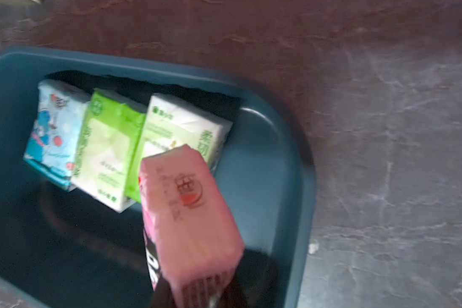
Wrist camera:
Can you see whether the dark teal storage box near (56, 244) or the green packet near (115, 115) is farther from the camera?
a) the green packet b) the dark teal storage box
b
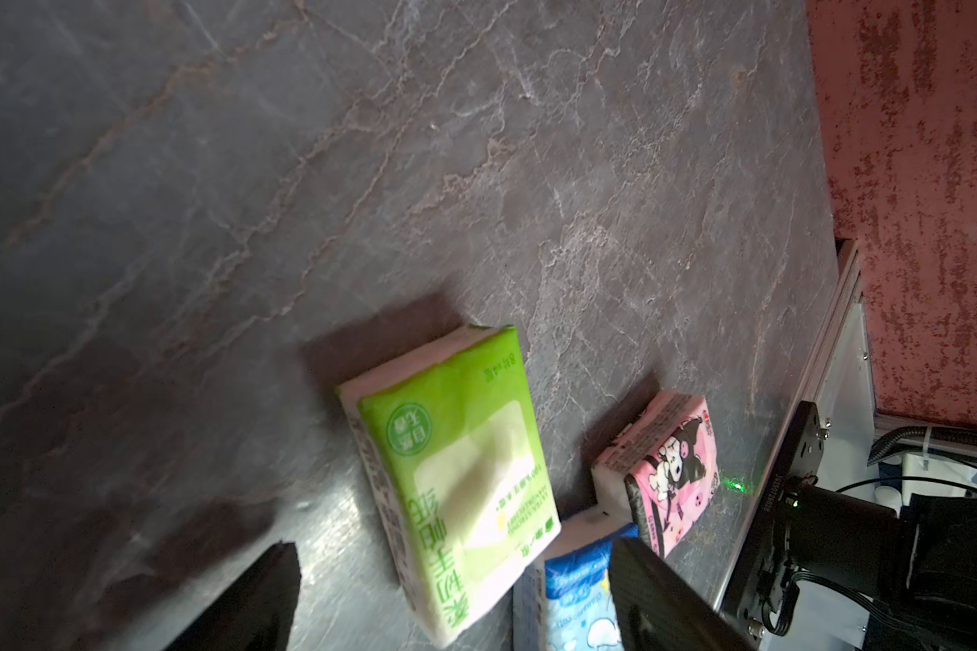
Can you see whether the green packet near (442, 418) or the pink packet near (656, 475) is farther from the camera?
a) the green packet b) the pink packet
b
